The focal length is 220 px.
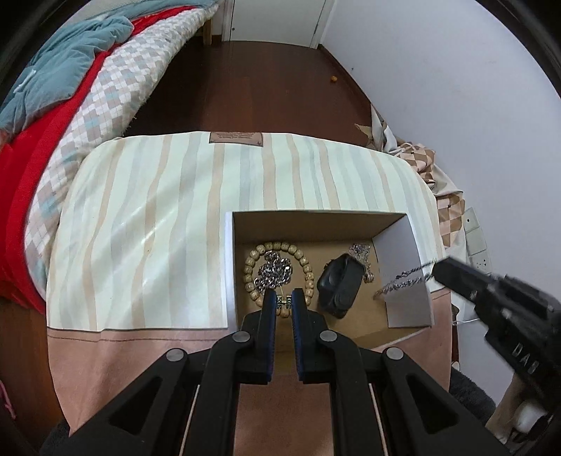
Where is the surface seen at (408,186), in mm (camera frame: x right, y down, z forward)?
(208, -86, 304)

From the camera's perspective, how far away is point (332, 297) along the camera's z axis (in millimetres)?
169

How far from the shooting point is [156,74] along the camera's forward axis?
36.2 cm

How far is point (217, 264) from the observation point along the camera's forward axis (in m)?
0.208

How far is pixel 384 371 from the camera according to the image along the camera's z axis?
60 millimetres

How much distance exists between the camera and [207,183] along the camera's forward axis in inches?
9.28

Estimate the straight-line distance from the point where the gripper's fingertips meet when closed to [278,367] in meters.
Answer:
0.082

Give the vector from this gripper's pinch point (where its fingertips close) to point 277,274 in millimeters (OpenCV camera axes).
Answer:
(-4, 2, 84)

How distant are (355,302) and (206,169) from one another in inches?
9.19

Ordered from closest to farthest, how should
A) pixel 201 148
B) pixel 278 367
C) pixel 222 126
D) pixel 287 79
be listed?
pixel 278 367 → pixel 201 148 → pixel 222 126 → pixel 287 79

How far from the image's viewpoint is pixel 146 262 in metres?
0.185

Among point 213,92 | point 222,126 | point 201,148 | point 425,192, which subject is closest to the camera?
point 201,148

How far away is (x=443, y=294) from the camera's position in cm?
25.4

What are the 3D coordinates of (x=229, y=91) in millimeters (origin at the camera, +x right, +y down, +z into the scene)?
(-299, -827, 984)

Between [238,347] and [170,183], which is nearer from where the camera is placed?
[238,347]

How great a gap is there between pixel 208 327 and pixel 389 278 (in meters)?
0.203

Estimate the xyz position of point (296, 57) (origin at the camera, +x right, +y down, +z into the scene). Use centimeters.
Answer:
(12.2, -150.6, 132.8)

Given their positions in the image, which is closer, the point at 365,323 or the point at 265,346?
the point at 265,346

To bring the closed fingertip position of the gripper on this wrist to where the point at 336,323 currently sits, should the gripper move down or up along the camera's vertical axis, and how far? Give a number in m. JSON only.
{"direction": "down", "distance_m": 0.056}

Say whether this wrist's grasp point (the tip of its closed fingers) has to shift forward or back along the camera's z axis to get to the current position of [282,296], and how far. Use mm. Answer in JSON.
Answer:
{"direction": "forward", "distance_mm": 80}

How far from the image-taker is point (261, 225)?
0.608 ft

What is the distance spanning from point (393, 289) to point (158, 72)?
0.691 metres

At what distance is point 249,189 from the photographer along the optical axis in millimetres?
244

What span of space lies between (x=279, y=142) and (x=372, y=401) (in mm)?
300

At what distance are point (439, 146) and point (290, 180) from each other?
867 millimetres

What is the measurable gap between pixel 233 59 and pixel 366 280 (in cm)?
171.6

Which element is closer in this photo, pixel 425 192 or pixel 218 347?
pixel 218 347
